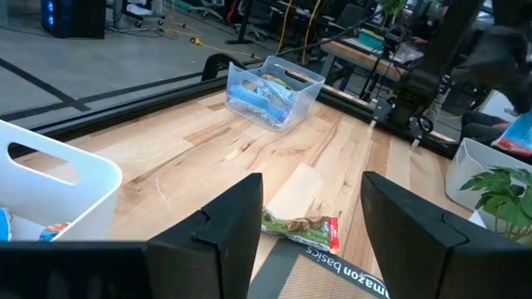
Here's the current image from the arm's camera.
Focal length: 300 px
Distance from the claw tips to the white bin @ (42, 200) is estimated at 9.3 inches.
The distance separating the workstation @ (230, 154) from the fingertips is 13.0 inches.
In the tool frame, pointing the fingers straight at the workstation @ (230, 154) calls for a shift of 3.6 inches left and 4.6 inches down.
